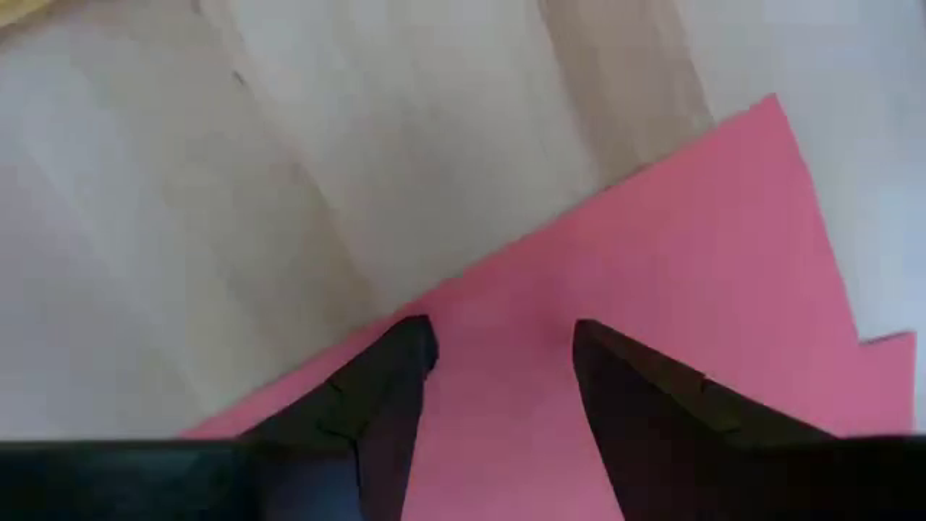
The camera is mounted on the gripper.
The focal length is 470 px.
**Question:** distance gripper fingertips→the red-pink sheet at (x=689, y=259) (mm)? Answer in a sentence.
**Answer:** That's about 51 mm.

